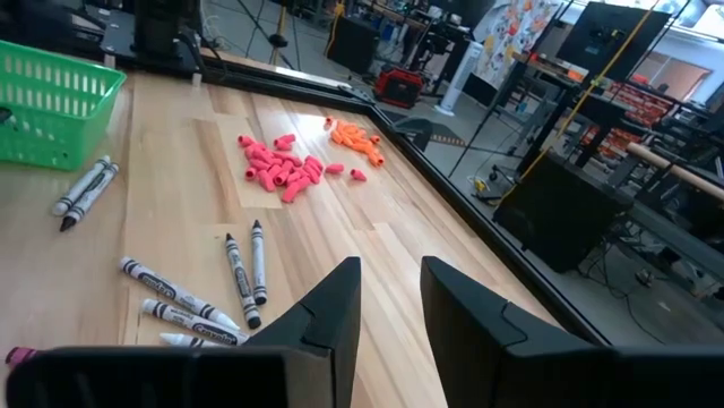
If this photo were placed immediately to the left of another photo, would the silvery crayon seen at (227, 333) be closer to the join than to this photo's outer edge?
no
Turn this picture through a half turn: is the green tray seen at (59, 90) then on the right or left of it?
right
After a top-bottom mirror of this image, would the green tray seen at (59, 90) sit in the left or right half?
left
